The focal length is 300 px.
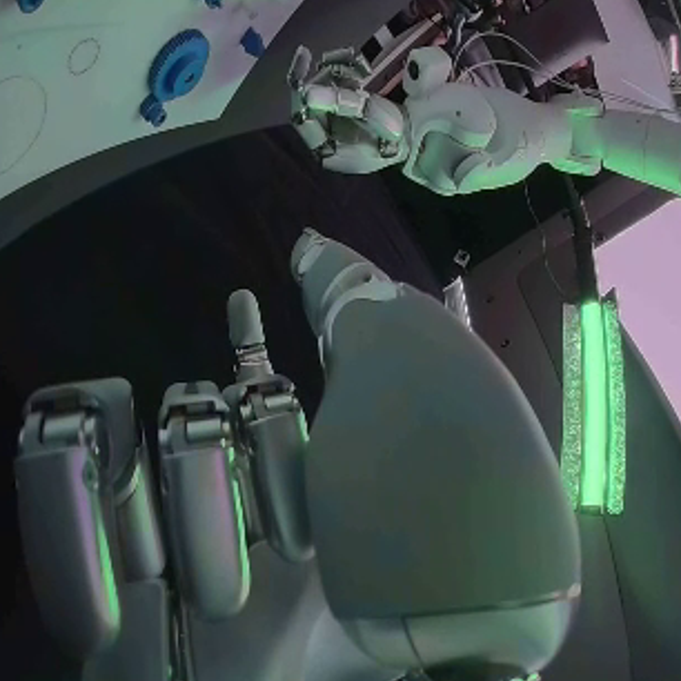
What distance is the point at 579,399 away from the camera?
19.26 inches

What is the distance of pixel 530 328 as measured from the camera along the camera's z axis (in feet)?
6.026

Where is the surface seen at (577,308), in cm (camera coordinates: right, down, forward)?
(52.3, -6.1, 54.2)

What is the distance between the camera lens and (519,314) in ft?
6.409

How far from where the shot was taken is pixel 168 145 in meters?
0.330

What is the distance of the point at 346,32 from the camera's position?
0.446m

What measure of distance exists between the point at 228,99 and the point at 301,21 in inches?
5.28

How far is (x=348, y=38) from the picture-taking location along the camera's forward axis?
48.3 cm

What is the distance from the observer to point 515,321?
1.953 m

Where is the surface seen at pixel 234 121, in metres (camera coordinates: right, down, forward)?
(-0.181, -0.307, 0.451)

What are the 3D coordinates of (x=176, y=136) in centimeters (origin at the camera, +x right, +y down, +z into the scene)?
(-21.7, -22.1, 33.3)

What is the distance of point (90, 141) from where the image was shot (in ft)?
0.607

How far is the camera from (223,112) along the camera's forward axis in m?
0.391
